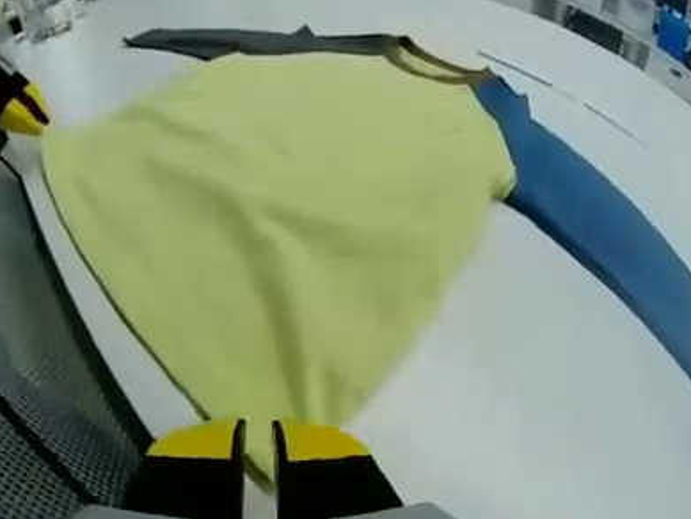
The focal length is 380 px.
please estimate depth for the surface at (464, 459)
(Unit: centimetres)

14 cm.

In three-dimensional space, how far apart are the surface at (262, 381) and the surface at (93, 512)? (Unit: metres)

0.11 m.

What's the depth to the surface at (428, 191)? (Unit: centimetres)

24 cm.

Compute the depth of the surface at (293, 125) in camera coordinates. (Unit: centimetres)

29 cm.

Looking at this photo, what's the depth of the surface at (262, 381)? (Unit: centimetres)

16 cm.

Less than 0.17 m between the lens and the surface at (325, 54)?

No.

